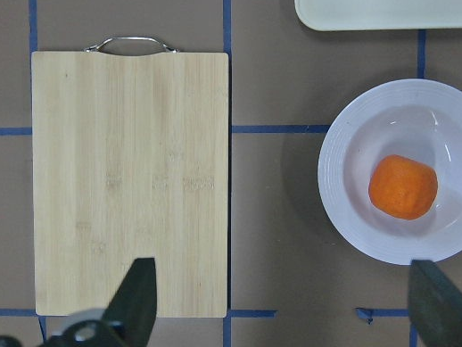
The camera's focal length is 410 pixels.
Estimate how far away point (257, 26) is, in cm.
51.5
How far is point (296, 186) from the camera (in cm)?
52.7
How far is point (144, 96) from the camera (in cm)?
51.2
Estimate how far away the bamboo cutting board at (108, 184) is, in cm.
51.4
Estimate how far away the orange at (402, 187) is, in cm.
46.5
